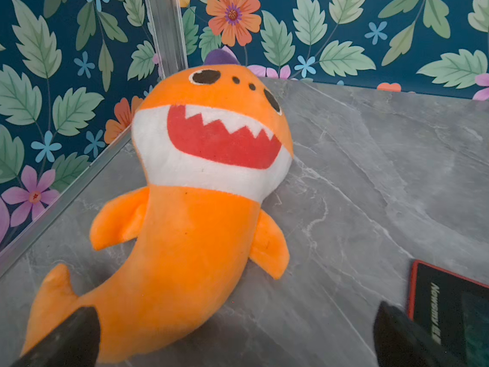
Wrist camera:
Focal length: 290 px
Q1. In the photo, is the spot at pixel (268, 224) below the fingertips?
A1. No

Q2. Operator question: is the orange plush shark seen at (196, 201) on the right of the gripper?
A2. No

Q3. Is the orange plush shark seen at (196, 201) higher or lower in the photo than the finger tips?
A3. Higher

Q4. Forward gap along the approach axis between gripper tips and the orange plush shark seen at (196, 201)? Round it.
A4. 8 centimeters

